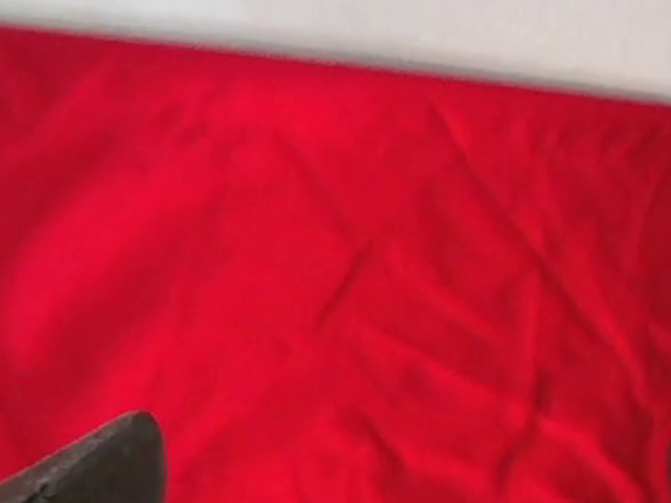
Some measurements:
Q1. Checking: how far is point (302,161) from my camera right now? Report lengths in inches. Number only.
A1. 13.7

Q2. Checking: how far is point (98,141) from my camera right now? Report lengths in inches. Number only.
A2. 12.6

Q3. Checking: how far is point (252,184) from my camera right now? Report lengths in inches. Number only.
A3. 13.4

